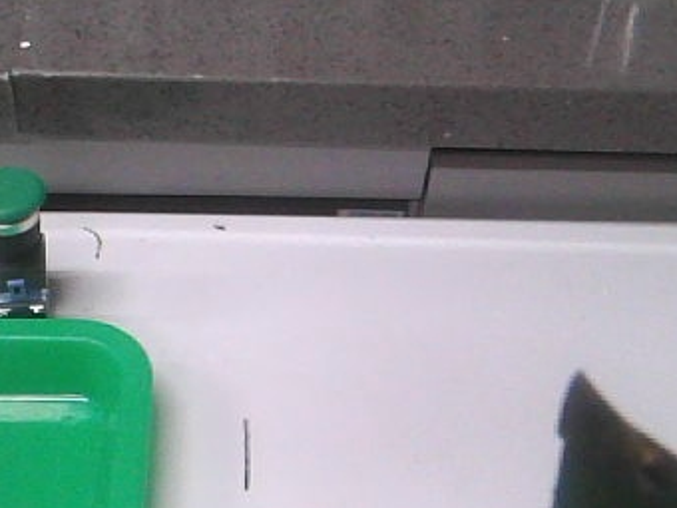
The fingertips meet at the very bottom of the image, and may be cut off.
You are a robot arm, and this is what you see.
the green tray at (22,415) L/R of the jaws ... left
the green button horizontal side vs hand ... left
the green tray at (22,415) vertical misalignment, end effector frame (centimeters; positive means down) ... 16.9
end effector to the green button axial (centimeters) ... 33.4
